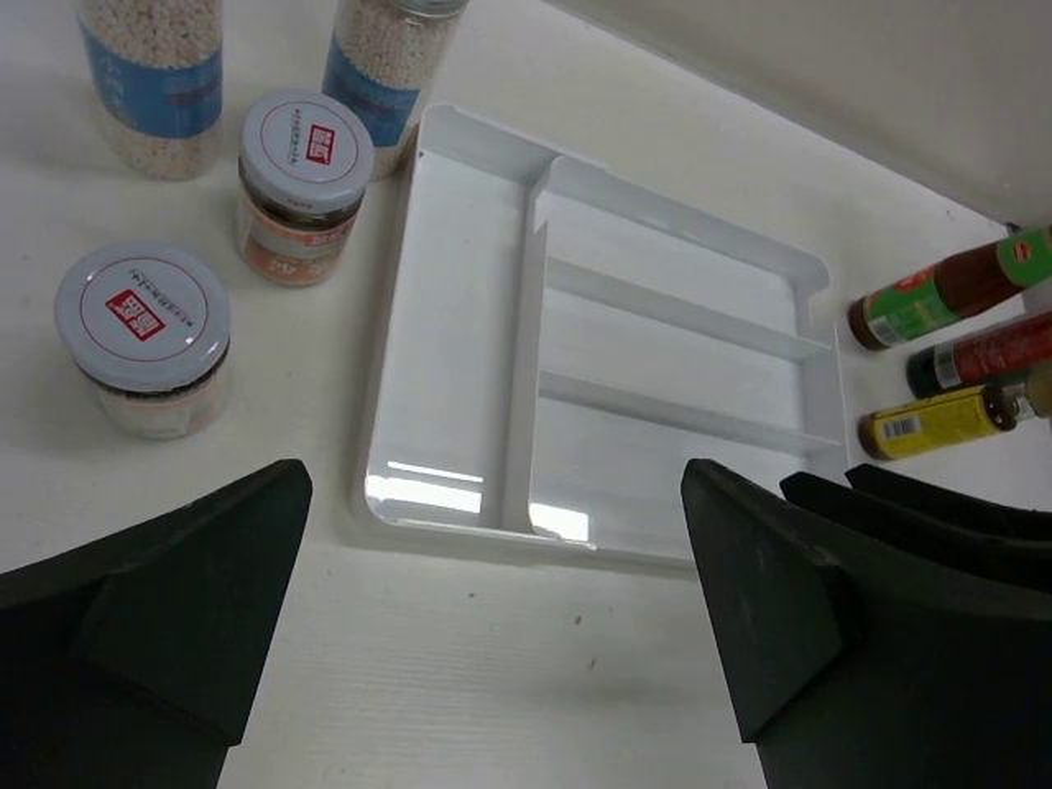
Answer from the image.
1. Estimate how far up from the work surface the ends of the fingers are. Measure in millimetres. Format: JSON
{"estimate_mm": 225}
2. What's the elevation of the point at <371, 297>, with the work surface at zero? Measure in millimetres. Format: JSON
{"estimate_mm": 0}
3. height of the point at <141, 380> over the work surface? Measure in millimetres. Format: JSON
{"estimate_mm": 90}
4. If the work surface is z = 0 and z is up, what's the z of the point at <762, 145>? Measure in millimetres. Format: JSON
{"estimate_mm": 0}
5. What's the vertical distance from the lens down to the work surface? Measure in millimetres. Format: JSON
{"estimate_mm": 362}
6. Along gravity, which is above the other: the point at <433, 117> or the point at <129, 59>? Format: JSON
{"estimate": "point at <129, 59>"}
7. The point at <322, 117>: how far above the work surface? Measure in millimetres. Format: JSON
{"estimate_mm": 95}
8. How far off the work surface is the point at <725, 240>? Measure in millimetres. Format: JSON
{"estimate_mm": 19}
